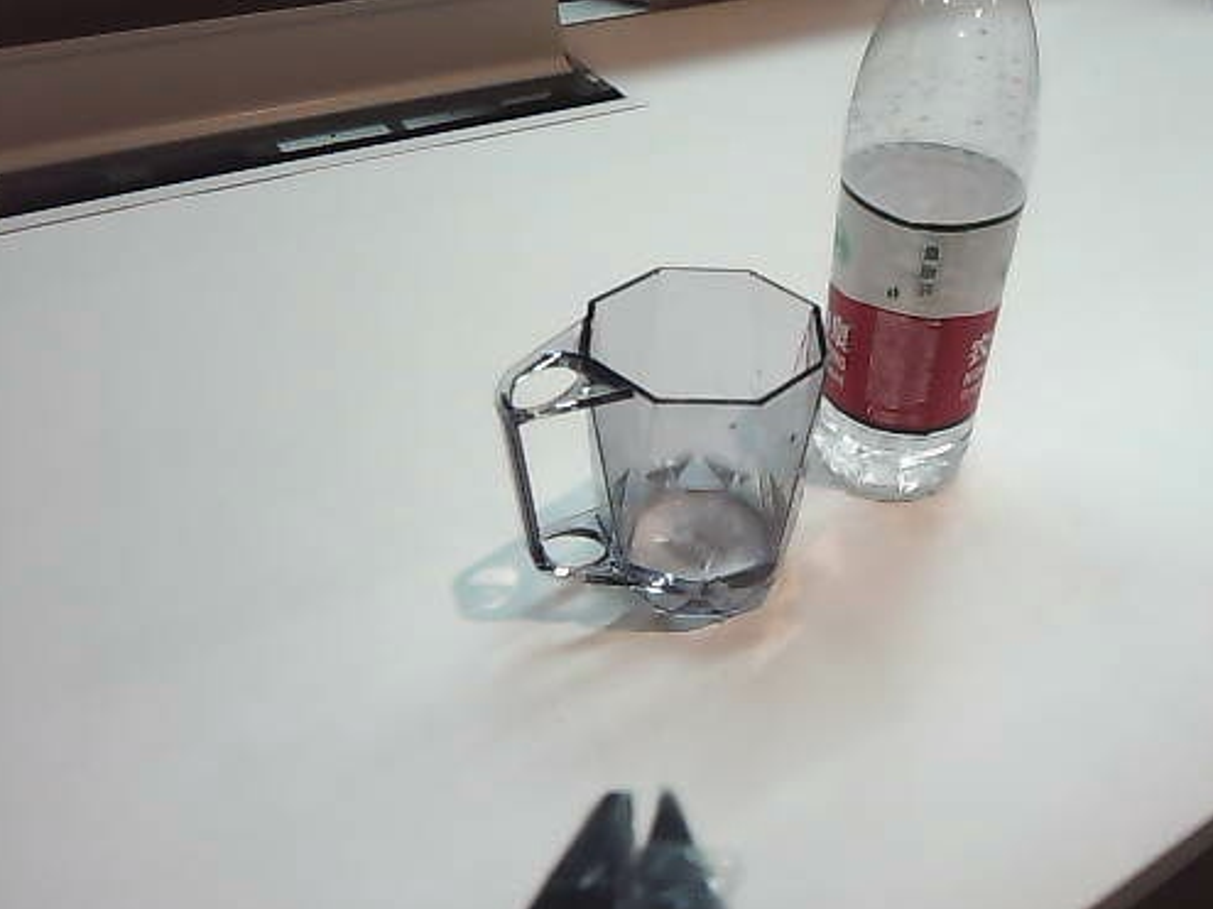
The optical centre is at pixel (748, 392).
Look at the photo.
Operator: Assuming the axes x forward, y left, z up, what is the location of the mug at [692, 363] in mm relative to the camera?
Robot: [384, 20, 10]
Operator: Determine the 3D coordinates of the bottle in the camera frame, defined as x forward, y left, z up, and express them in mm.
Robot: [354, -62, 87]
